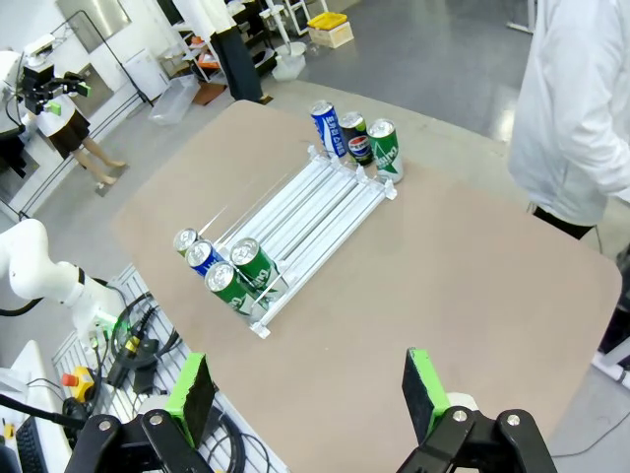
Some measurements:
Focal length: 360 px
The rack seen at (296, 231) and point (441, 164): distance? Give it in m. Return JSON. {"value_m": 1.43}
What distance is point (163, 119) from the camera at? Give it in m. Return JSON. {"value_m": 3.00}
Measure the straight-line distance from point (248, 323) to point (211, 32). Give it in m. Return JSON. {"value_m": 2.20}
As seen in the photo, which lies farther from the camera: point (395, 267) or the rack seen at (296, 231)? Return JSON. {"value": "rack seen at (296, 231)"}
